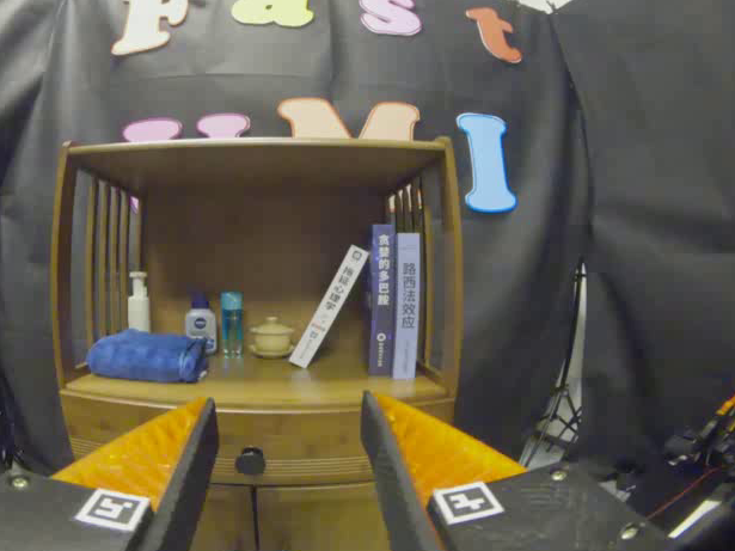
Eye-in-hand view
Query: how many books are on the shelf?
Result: three books
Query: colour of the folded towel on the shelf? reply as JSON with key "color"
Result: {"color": "blue"}
Query: How far away from the viewer does the white pump bottle seen at [139, 301] sit? No need to be exact.
Result: 26 inches
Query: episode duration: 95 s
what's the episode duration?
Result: 95 s
Query: Quick one: depth of the small dark-capped bottle seen at [201, 323]? No need to be exact.
Result: 28 inches
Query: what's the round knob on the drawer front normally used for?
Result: It's gripped to pull the drawer open or push it shut.
Query: Are the camera and the spot seen at [258, 386] separated by more than 40 inches?
Result: no
